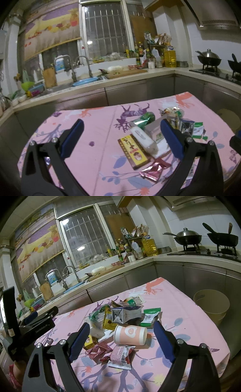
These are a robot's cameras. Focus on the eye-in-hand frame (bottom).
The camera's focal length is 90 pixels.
**Question:** The green sachet seen at column 149, row 316 and the flattened milk carton seen at column 125, row 314: which one is nearer to the camera? Tell me briefly.
**Answer:** The flattened milk carton is the nearer one.

**Question:** the depth at the peach paper cup seen at column 130, row 335? Tell me briefly.
**Answer:** Around 0.231 m.

**Question:** The surface at column 80, row 272 — depth? Tell me briefly.
**Answer:** Around 1.169 m.

**Question:** How much distance separates the camera from the surface at column 86, row 275? Tell me briefly.
**Answer:** Roughly 1.183 m from the viewpoint.

